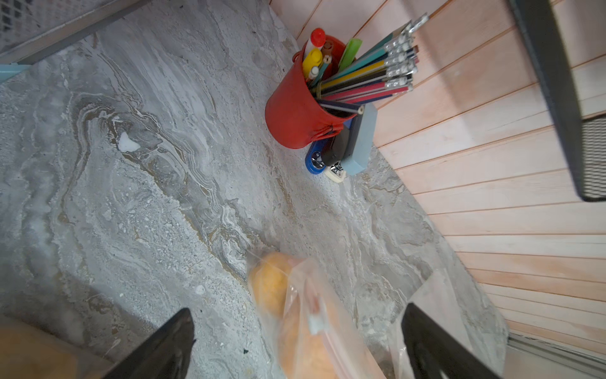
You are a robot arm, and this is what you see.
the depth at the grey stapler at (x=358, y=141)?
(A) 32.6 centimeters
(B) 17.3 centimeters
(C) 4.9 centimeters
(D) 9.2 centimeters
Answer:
(A) 32.6 centimeters
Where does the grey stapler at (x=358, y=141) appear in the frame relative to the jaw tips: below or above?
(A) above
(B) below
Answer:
(A) above
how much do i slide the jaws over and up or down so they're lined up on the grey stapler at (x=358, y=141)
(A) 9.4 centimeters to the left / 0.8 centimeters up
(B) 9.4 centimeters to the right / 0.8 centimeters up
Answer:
(B) 9.4 centimeters to the right / 0.8 centimeters up
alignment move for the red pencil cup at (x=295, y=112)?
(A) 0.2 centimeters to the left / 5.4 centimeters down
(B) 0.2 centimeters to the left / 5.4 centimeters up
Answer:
(B) 0.2 centimeters to the left / 5.4 centimeters up
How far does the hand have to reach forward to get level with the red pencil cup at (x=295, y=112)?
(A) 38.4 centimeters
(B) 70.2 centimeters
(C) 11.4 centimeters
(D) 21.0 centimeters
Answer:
(D) 21.0 centimeters
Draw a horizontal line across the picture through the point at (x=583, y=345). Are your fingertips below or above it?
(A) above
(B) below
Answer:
(A) above
